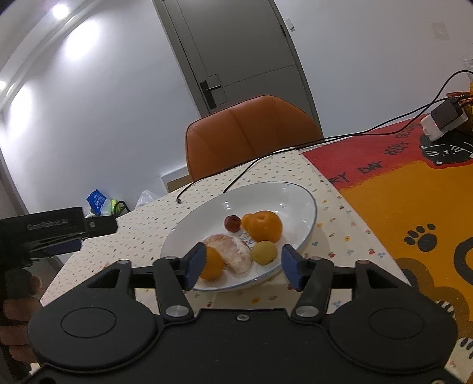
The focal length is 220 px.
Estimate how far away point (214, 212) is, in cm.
34.4
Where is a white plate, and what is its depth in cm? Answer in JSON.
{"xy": [293, 203], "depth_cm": 28.7}
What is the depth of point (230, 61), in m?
1.439
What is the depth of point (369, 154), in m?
0.381
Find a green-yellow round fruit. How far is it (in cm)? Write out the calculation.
Pixel: (263, 252)
Endpoints: (253, 259), (275, 245)
Size in pixels = sqrt((275 - 253)**2 + (259 - 245)**2) = 26 px
Physical size ~ 2.8 cm
Distance from the camera = focal length * physical size / size in pixels = 220 * 2.8 / 26 = 23.7 cm
